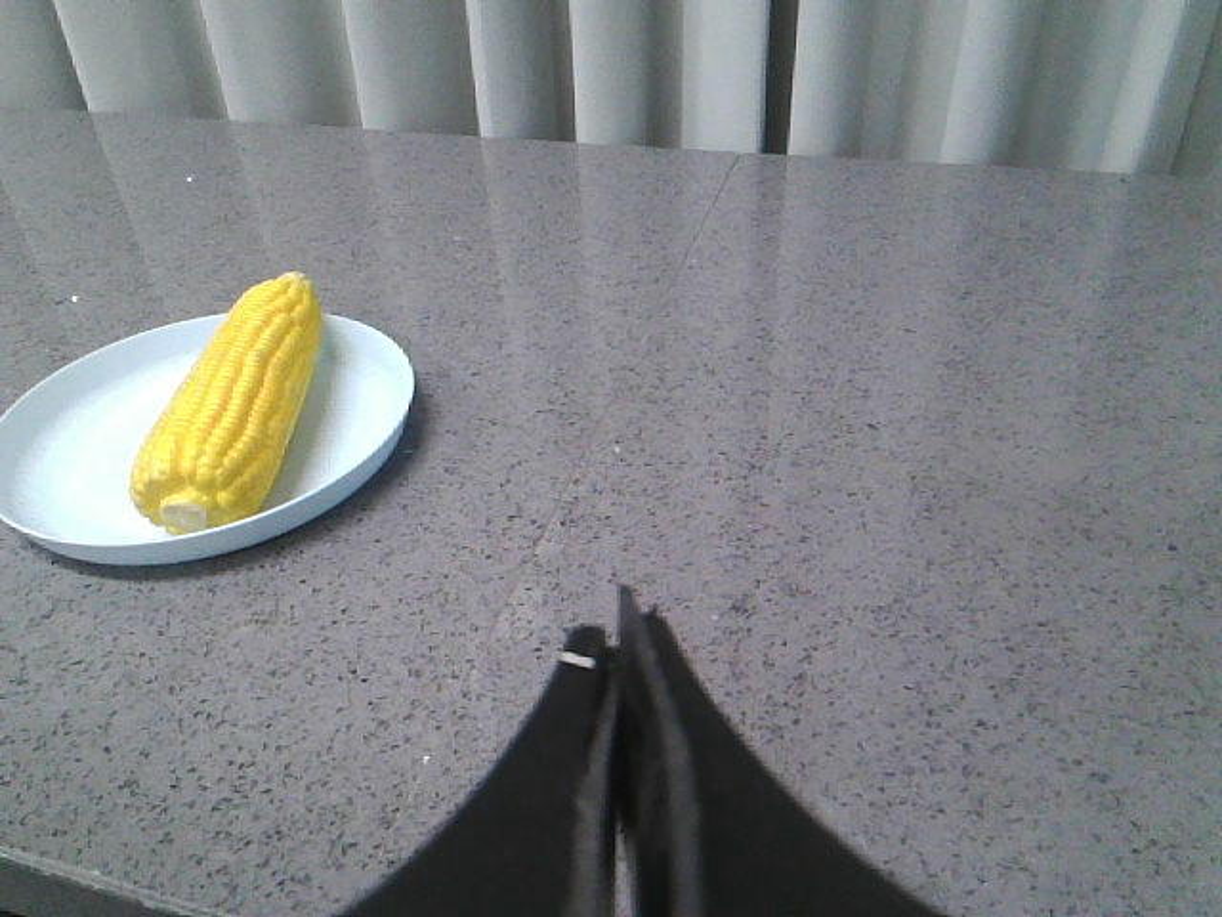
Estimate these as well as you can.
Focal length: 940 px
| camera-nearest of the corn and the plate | corn |
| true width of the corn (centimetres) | 5.3 |
